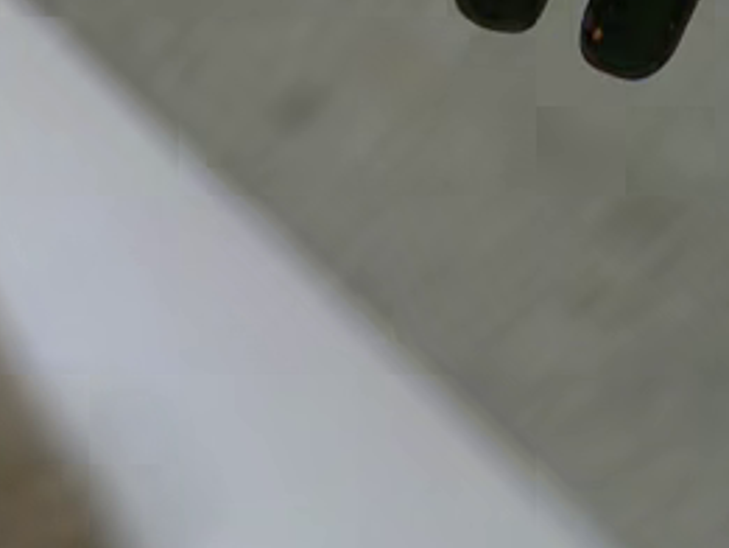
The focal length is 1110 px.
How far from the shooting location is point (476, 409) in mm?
693

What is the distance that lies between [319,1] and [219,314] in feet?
0.667

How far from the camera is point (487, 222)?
2.187 ft

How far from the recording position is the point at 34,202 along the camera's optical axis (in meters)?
0.524

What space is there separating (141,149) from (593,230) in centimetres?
26.5

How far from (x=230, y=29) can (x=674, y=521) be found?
0.395 m

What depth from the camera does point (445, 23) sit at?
645 mm

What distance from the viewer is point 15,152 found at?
1.779 ft

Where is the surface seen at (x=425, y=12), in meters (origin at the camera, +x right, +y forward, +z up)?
(0.032, 0.645, 0.147)

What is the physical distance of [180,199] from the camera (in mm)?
638

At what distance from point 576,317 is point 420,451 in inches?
4.94

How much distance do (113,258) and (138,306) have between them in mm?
32

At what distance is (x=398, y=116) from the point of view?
66.2 centimetres

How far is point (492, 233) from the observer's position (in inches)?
26.29

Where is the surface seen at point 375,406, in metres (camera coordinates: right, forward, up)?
(0.005, 0.624, -0.074)

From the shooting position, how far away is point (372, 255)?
0.684 meters

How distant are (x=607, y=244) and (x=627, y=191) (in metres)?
0.032

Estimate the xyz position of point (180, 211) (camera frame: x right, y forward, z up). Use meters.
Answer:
(-0.106, 0.629, 0.036)
